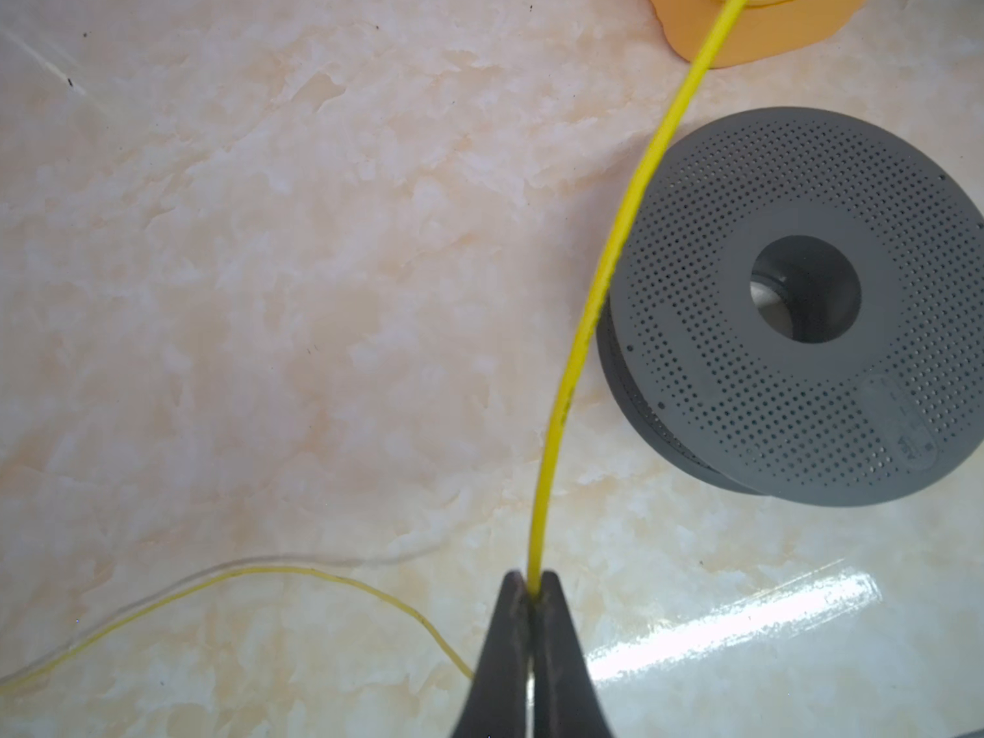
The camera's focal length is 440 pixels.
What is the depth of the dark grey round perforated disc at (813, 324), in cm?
22.7
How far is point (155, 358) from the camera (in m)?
0.297
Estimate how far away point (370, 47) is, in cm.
34.8
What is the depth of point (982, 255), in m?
0.221
